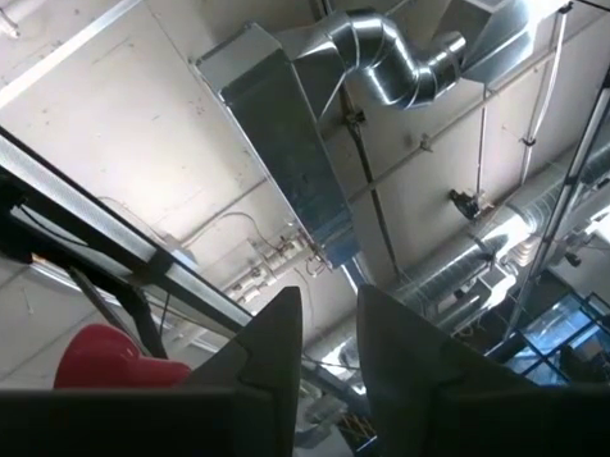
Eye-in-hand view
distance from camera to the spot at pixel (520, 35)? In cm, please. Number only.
207
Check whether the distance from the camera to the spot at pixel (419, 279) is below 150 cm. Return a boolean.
false
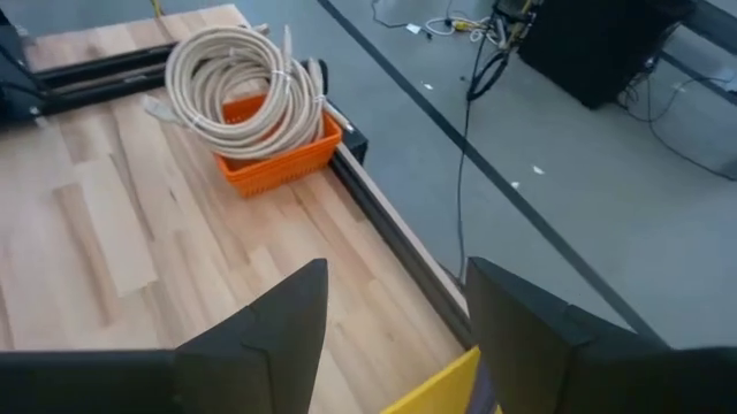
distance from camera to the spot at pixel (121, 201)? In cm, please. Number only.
46
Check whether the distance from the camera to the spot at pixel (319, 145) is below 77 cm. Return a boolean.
true
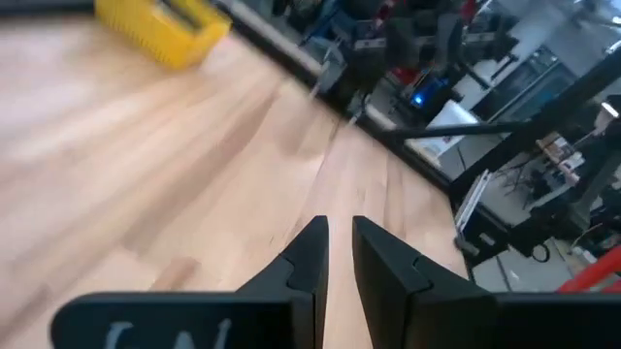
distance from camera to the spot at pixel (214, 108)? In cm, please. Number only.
45
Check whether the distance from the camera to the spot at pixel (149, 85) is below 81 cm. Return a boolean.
true
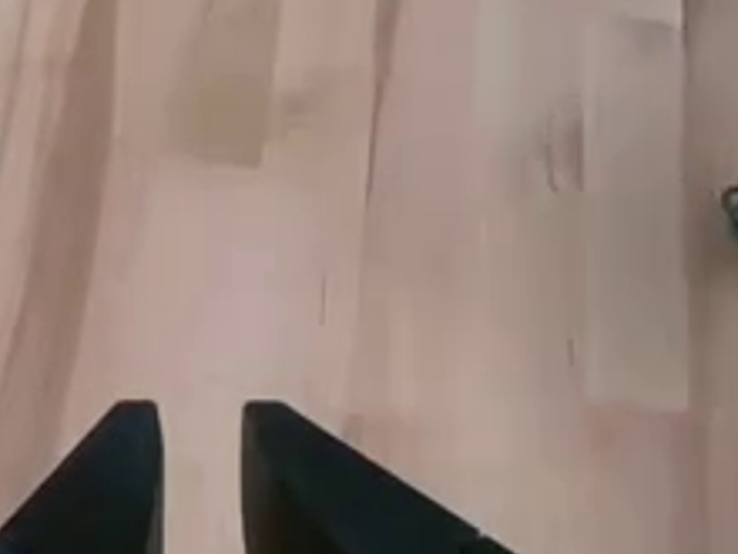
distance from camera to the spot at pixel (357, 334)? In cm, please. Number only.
46
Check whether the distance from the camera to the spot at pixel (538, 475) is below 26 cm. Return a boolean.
false
